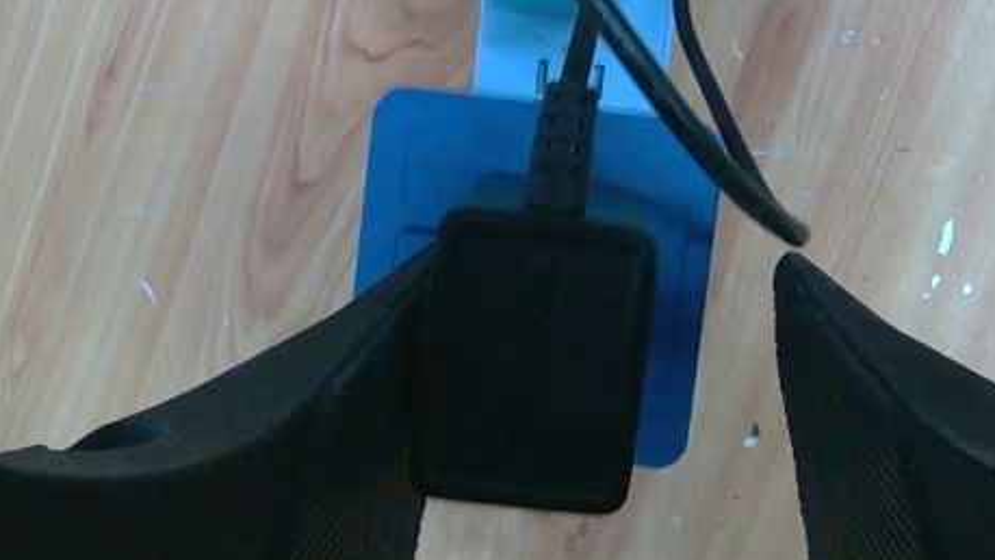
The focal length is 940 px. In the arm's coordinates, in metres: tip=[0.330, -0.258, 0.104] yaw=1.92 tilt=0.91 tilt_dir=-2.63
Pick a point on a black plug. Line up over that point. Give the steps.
Black plug: pixel (530, 352)
Where the gripper would land: (614, 260)
Offset right in the image ≈ -0.001 m
Offset up in the image ≈ -0.007 m
Image right, in the arm's axes = (cos(yaw), sin(yaw)) = (cos(1.92), sin(1.92)) = (-0.342, 0.940)
Image up, in the arm's axes = (-sin(yaw), cos(yaw)) = (-0.940, -0.342)
Move = offset right × image right + offset up × image up = -0.001 × (-0.342, 0.940) + (-0.007) × (-0.940, -0.342) = (0.007, 0.001) m
Target = tip + move = (0.330, -0.258) + (0.007, 0.001) = (0.337, -0.257) m
Length of the move = √(0.007² + 0.001²) = 0.007 m
Already lined up (within 0.02 m)? 0.007 < 0.02, so yes
